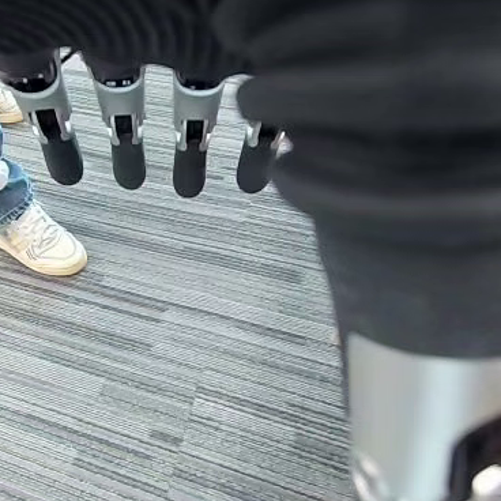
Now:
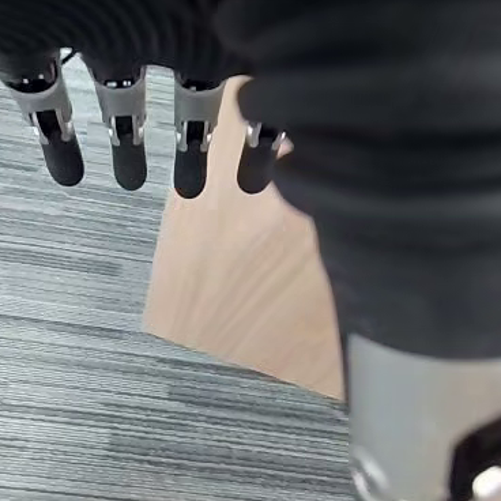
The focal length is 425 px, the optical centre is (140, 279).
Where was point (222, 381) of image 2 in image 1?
hidden
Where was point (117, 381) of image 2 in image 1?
[301, 385]
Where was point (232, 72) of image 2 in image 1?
on the gripper
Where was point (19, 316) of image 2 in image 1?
[211, 312]
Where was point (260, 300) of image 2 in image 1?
hidden
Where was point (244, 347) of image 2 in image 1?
hidden
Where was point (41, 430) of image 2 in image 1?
[232, 416]
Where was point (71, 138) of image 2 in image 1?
on the gripper
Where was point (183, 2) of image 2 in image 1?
on the gripper
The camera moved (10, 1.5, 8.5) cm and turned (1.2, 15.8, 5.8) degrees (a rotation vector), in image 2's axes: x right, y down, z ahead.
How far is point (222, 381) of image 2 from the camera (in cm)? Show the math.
Match in image 1: hidden, so can't triangulate
Depth: about 54.4 cm
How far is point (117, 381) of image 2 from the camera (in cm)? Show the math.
Match in image 1: (301, 385)
Lens distortion: small
Corrected for the turn = (301, 385) rotated by (-1.2, -15.8, -5.8) degrees = (187, 377)
Parallax in x = 187 - 117 = 70 px
Pixels from centre = 187 - 140 = 47 px
Depth = (focal length * move right - pixels from centre * move ahead) / parallax = (425 * 10 - 47 * 8.5) / 70 = (4250 - 399.5) / 70 = 3850.5 / 70 = 55.0 cm
